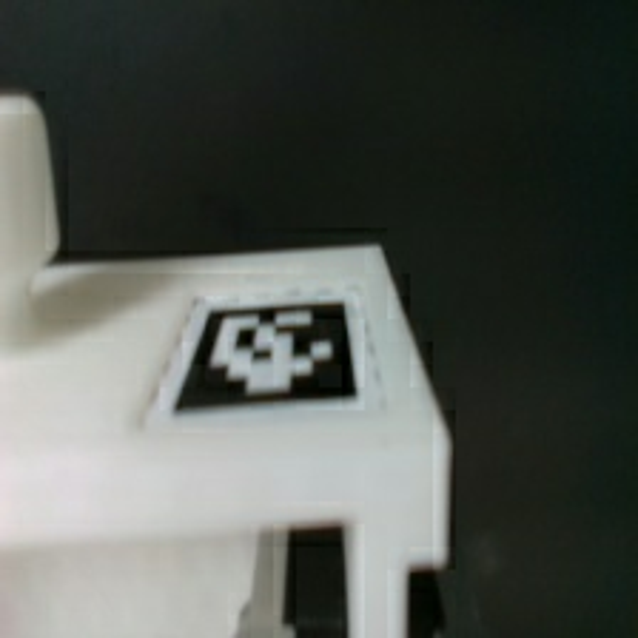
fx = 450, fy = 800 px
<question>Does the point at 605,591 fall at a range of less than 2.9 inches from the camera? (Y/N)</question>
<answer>N.</answer>
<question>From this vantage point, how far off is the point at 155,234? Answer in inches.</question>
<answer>~5.3 inches.</answer>
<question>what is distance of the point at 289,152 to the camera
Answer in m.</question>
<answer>~0.129 metres.</answer>
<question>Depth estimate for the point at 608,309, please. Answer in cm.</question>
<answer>~13.5 centimetres.</answer>
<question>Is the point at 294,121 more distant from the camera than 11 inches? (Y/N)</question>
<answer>N.</answer>
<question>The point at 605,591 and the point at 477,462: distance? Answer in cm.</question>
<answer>~5.4 centimetres.</answer>
